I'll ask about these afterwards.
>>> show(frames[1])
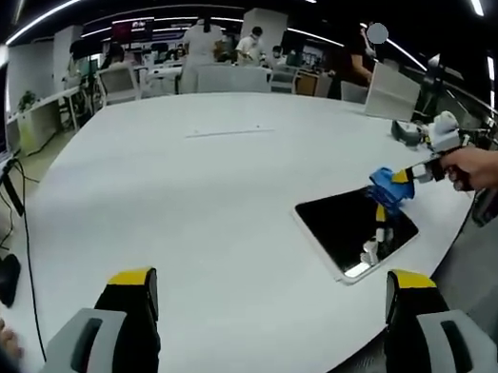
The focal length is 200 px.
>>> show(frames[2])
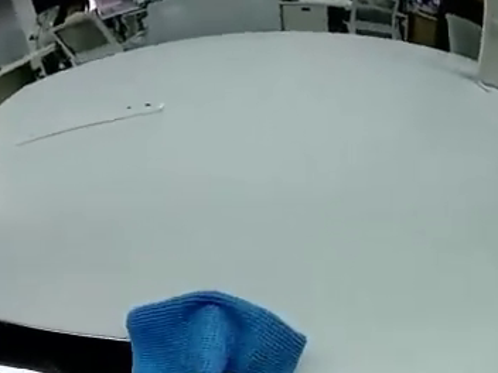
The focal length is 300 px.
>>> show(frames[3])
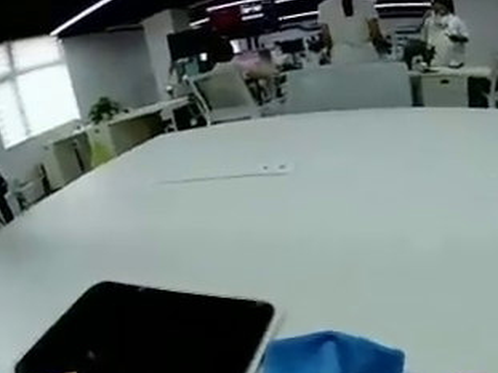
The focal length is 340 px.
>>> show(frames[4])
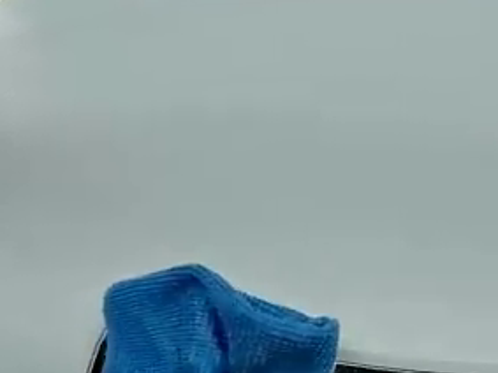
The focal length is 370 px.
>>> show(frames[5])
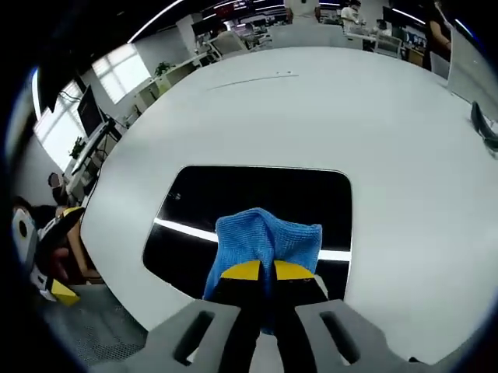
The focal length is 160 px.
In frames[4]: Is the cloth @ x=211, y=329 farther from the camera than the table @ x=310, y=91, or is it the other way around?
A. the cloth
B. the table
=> B.
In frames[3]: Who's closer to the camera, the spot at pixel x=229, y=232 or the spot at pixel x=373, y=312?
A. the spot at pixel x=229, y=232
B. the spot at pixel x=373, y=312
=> B.
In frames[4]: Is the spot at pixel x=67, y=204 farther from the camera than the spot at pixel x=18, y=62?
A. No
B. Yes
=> A.
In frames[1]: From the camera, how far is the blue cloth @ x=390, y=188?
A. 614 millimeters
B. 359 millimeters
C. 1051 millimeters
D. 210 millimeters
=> B.
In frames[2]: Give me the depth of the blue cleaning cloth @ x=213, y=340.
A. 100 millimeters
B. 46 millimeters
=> A.
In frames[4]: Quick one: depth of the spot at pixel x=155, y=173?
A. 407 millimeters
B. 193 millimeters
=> B.
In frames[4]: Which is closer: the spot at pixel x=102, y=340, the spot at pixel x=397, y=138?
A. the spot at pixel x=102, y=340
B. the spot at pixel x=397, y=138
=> A.
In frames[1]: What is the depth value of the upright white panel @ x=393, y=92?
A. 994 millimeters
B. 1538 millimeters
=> A.
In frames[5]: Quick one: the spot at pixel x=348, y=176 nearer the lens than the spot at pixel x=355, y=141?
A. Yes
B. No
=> A.
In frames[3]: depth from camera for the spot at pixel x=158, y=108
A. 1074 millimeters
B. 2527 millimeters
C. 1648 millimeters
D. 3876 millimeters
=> D.
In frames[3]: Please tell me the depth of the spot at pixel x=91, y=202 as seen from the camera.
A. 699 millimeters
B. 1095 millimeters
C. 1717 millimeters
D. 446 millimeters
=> A.
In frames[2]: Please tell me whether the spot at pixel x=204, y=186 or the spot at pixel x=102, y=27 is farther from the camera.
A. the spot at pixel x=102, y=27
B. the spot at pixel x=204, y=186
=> A.
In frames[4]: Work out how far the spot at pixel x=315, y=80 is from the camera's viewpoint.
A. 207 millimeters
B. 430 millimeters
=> A.
